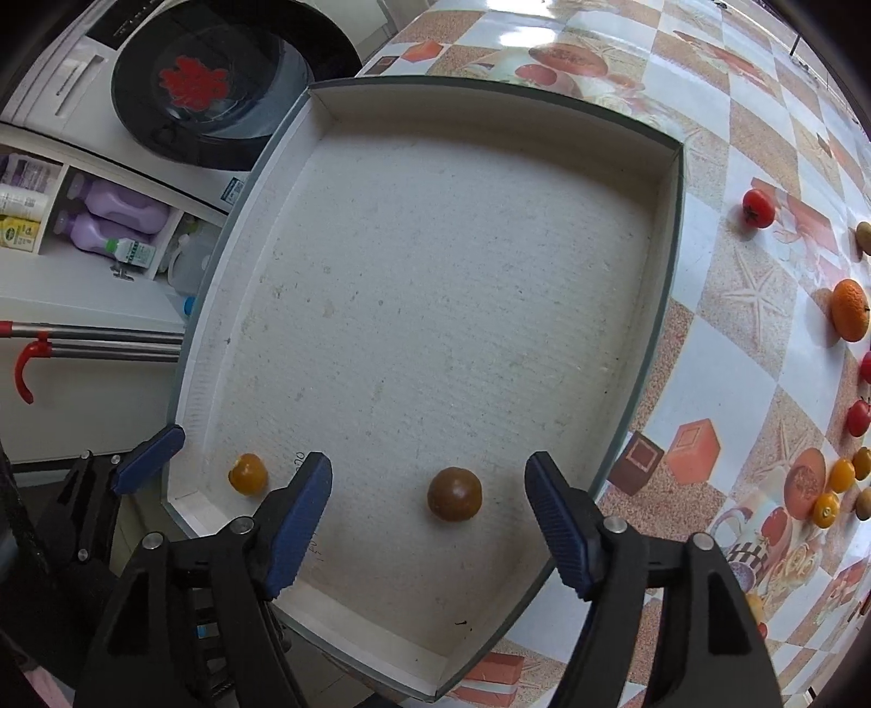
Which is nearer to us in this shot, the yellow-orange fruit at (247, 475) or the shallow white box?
That's the shallow white box.
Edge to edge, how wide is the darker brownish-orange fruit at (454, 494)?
About 23 millimetres.
